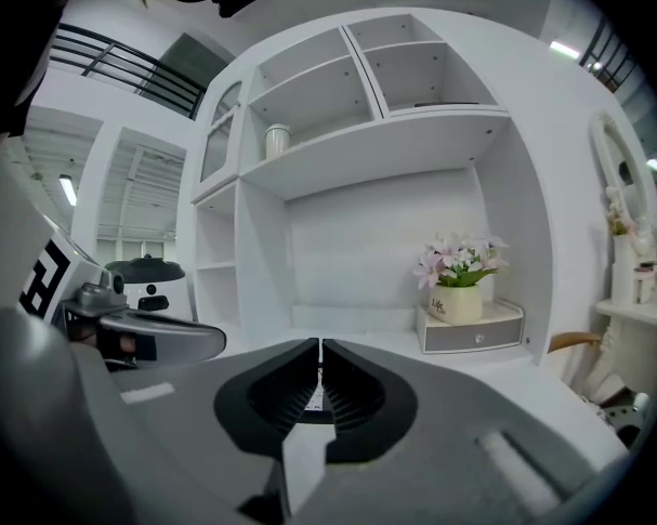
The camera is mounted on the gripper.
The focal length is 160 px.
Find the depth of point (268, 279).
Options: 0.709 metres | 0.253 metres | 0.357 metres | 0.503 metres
0.503 metres
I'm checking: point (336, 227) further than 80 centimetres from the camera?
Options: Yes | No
No
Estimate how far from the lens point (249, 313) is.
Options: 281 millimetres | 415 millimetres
415 millimetres
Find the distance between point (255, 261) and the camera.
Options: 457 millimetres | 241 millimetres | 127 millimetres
457 millimetres
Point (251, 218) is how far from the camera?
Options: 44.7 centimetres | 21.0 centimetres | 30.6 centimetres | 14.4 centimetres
44.7 centimetres
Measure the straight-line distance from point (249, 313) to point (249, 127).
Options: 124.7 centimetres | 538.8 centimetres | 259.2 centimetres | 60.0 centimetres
60.0 centimetres
